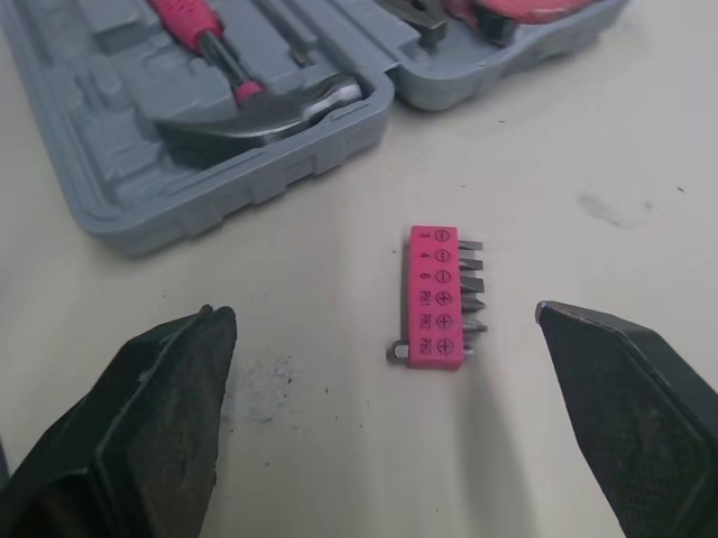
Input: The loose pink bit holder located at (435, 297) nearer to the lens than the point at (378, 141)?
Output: yep
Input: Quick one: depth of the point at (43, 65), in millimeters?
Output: 176 millimeters
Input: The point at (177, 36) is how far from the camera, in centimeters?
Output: 19.3 centimeters
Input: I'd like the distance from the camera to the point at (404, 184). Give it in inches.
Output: 6.6 inches
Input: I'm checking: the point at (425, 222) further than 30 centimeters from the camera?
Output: nope
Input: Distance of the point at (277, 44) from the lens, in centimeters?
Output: 18.1 centimeters
